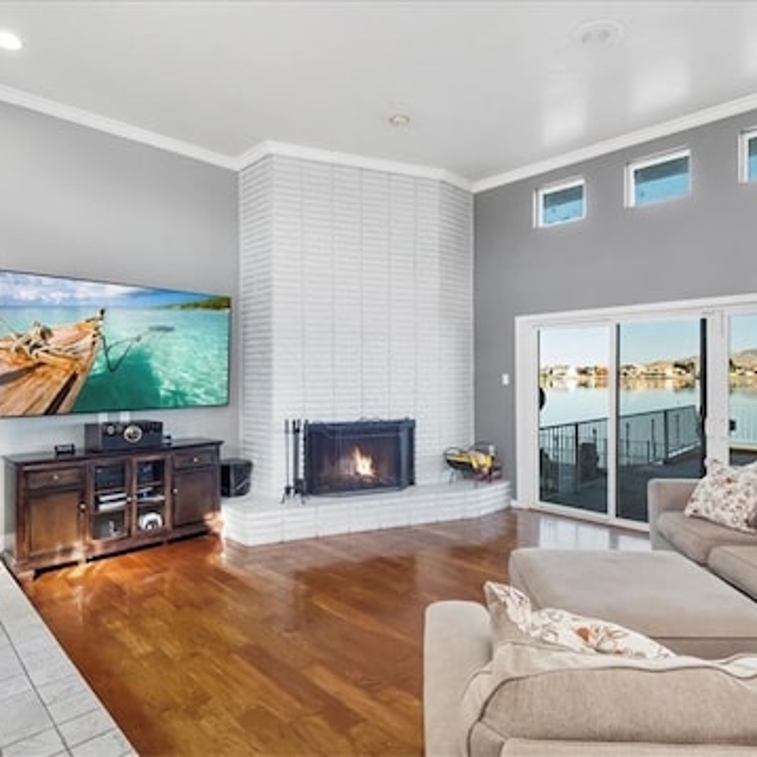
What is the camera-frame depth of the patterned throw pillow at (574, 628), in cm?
109.9
